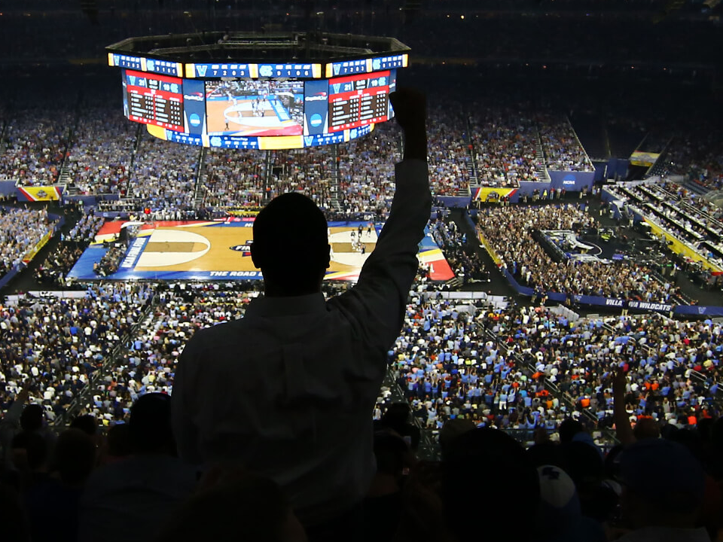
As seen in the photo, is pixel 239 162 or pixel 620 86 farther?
pixel 620 86

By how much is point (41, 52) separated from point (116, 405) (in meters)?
40.9

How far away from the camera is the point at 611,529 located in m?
3.95

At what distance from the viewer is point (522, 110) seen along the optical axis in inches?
1859

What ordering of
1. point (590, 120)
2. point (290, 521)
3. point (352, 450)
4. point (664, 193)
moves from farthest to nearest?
point (590, 120), point (664, 193), point (352, 450), point (290, 521)

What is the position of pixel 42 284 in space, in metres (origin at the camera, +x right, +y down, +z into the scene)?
(-11.93, 0.50, 26.08)

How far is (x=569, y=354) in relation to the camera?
18.4m

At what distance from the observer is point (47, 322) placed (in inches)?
780

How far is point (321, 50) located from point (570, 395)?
20385 mm

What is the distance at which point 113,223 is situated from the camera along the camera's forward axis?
108 ft

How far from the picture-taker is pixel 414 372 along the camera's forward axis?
1691 centimetres

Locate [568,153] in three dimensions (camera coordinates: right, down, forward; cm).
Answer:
(1150, -659, 4221)

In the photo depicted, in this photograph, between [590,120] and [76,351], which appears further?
[590,120]

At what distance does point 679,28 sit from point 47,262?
40.9m

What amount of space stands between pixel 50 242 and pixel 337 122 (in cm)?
1362

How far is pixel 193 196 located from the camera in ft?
119

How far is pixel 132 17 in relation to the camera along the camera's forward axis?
4765 cm

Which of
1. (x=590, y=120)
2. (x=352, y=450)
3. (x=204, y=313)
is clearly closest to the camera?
(x=352, y=450)

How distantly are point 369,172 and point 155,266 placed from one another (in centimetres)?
1485

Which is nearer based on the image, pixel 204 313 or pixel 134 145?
pixel 204 313

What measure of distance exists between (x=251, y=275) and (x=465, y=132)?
21.0m

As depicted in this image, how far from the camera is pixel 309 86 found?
89.7 feet

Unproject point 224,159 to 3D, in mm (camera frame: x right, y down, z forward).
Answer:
(-7622, -6191, 39566)
